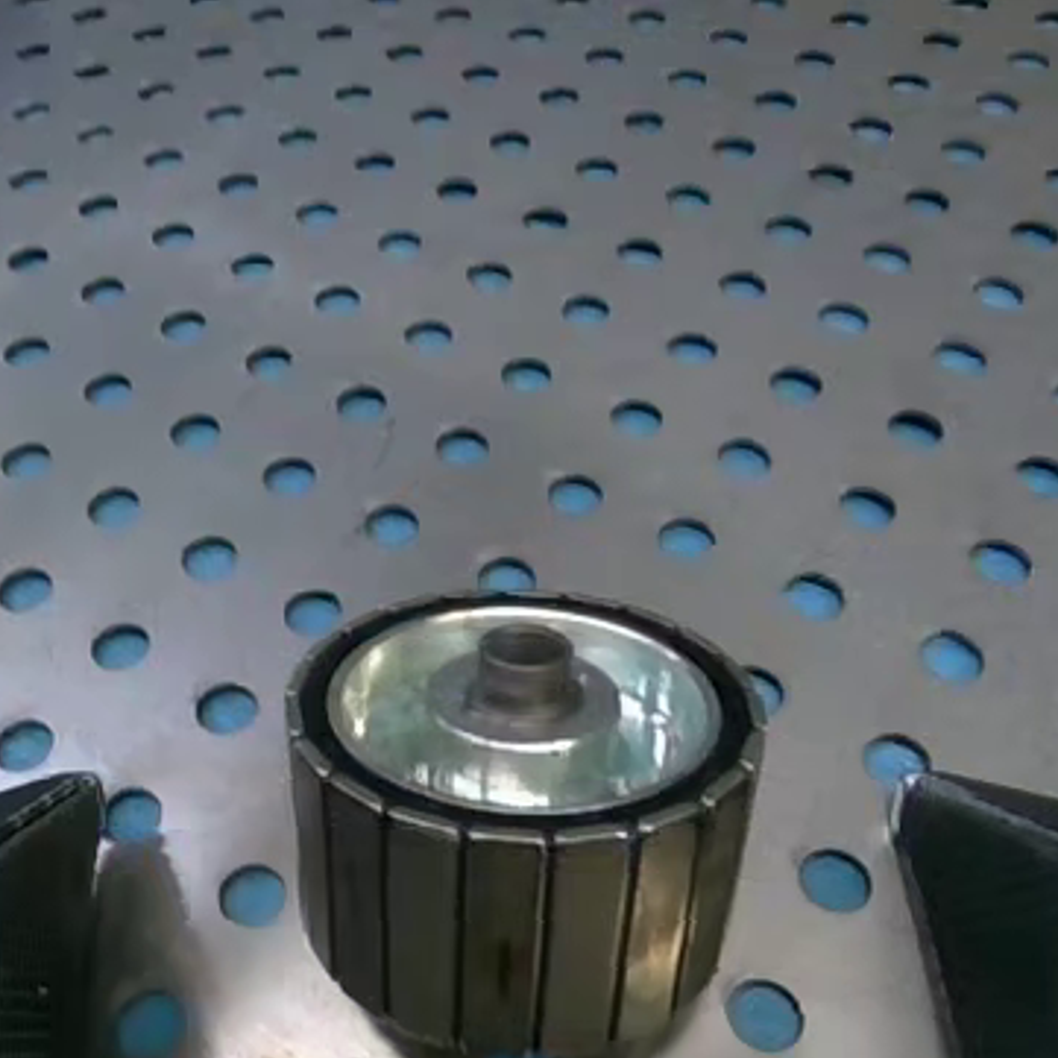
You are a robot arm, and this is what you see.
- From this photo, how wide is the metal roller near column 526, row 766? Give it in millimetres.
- I'd estimate 34 mm.
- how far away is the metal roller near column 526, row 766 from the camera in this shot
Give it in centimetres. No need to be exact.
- 9 cm, roughly.
